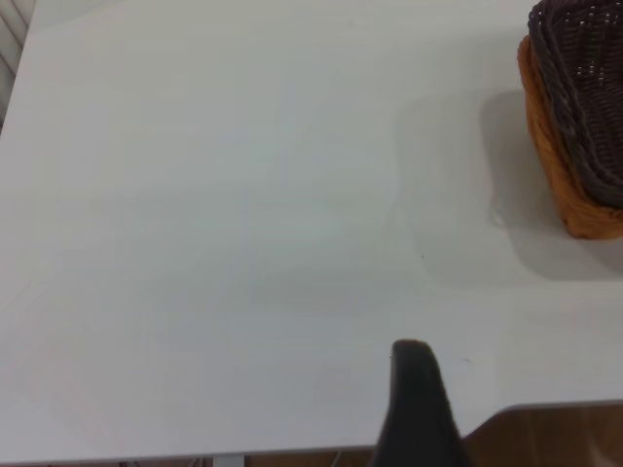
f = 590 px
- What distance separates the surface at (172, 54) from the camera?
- 624 millimetres
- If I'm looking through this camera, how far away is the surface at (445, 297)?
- 501 millimetres
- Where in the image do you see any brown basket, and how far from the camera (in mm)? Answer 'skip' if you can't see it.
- (565, 176), 417 millimetres
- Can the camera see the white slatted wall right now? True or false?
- False
